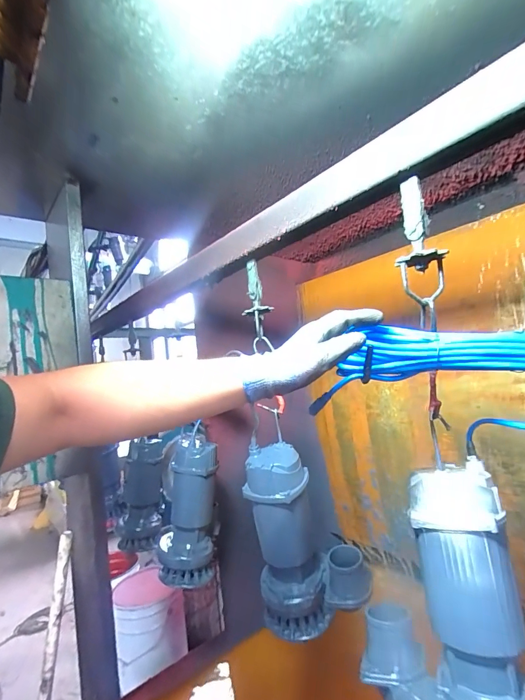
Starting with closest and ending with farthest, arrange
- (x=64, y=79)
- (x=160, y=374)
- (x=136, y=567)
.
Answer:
(x=160, y=374) → (x=64, y=79) → (x=136, y=567)

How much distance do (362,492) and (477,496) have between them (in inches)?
44.51

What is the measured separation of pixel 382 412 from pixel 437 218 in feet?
2.646

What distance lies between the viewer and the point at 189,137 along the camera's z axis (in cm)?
84.2

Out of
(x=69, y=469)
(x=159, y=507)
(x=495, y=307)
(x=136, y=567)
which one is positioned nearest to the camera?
(x=69, y=469)

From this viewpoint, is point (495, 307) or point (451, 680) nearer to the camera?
point (451, 680)

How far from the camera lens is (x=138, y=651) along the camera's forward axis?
4.393 ft

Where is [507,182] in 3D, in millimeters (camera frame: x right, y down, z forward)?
(817, -559, 1203)

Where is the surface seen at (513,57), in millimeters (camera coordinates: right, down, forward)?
(298, -347, 427)

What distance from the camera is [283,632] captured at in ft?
2.545

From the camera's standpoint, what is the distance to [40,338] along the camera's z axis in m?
0.873

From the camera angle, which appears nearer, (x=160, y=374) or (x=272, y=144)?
(x=160, y=374)

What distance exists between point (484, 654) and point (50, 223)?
4.843 ft

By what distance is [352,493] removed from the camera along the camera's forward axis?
1.592m

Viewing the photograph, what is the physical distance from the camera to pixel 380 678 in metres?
0.536

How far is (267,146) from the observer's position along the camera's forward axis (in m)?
0.963

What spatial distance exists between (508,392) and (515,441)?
0.150 meters

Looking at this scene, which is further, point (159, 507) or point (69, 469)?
point (159, 507)

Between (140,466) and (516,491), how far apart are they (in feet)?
4.179

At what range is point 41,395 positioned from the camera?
15.76 inches

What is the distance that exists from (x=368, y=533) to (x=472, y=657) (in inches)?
45.20

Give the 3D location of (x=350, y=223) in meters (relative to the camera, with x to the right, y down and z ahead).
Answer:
(0.356, -0.512, 1.456)

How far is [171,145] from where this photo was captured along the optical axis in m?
0.859
